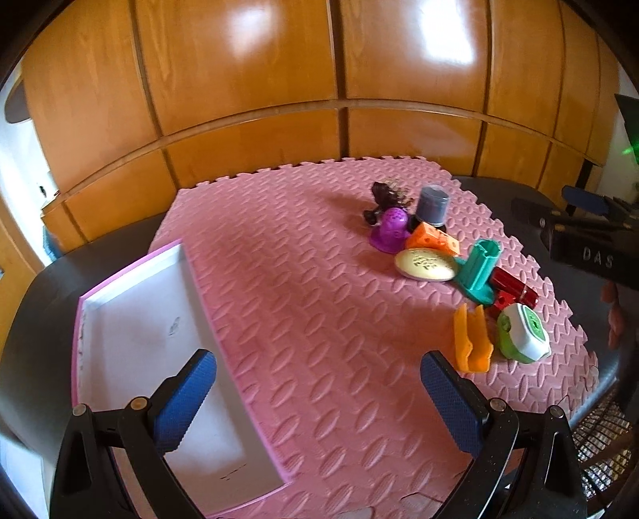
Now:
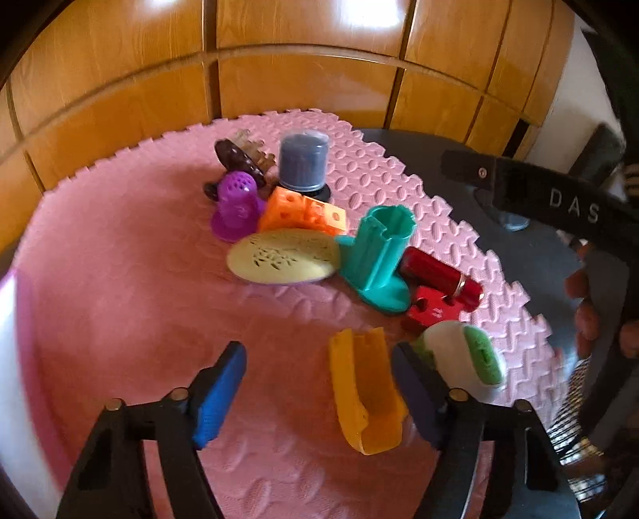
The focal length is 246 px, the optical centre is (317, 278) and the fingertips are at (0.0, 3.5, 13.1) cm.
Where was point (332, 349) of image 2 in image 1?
[454, 317]
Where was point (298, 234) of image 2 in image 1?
[436, 252]
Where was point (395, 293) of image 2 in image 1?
[486, 294]
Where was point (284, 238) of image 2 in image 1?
[428, 253]
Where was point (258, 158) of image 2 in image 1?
[404, 200]
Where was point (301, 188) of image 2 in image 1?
[432, 224]
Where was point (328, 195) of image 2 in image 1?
[444, 230]
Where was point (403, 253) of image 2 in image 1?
[492, 270]
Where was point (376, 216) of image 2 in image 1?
[481, 244]
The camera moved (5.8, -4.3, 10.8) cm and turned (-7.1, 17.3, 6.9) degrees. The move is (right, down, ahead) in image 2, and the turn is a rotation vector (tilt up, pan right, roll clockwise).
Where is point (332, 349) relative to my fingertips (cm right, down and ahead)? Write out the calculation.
Same point in image 1: (454, 317)
Lens distortion: large, but it mostly cancels out here
Without the rotation = (454, 317) rotated by (7.1, -17.3, -6.9) degrees = (369, 273)
Shift in y = 273 - 349 = -76 px
Pixels from centre = 273 - 278 = -5 px
Depth = (focal length * move down - pixels from centre * move ahead) / shift = (246 * (-4.3) - (-5) * 10.8) / (-76) = (-1057.8 - (-54)) / (-76) = -1003.8 / (-76) = 13.2 cm
Right of the camera: about 0.8 cm
Down from the camera: about 4.0 cm
Offset = (right, down, depth) - fingertips = (0.8, 4.0, 13.2) - (0.0, 3.5, 13.1) = (0.8, 0.5, 0.1) cm
Is that point where the fingertips would close? yes
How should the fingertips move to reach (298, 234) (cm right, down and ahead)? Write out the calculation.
Same point in image 1: (436, 252)
Lens distortion: too large to triangulate
Depth: about 16.2 cm
Right of the camera = (x - centre x) * depth / focal length = (298 - 317) * 16.2 / 246 = -1.3 cm
Down from the camera = (y - centre y) * depth / focal length = (234 - 278) * 16.2 / 246 = -2.9 cm
Offset = (right, down, depth) - fingertips = (-1.3, -2.9, 16.2) - (0.0, 3.5, 13.1) = (-1.3, -6.4, 3.1) cm
Is that point where the fingertips would close? no
